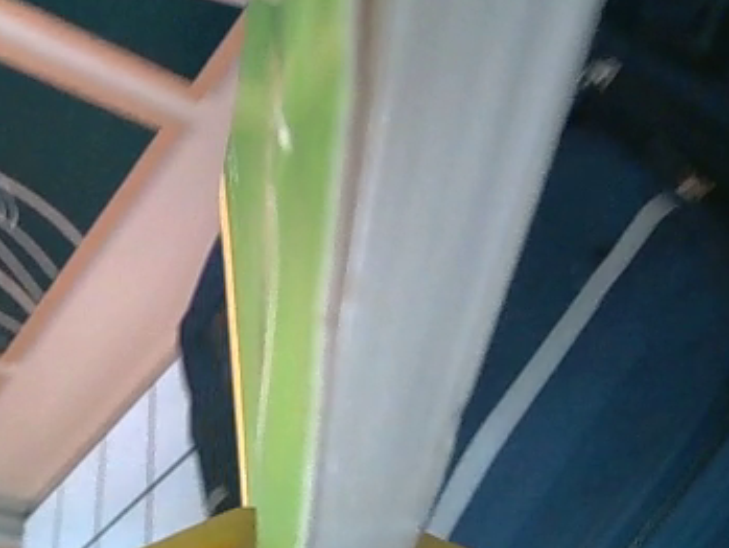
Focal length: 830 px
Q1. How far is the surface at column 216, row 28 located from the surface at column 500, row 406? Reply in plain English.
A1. Around 32.1 cm.

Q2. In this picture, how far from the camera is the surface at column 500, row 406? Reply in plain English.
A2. Roughly 28.4 cm.

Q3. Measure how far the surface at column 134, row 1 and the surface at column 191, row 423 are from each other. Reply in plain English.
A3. It's about 26.2 cm.

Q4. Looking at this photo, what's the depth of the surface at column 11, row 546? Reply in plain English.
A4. Close to 90.3 cm.

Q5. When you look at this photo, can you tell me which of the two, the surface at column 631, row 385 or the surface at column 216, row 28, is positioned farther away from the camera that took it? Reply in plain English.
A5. The surface at column 216, row 28, I'd say.

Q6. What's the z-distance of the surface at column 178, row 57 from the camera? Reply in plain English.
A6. 50.9 cm, roughly.

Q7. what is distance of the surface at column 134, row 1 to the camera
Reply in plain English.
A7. Close to 47.6 cm.

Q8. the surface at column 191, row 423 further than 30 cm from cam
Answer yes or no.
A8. Yes

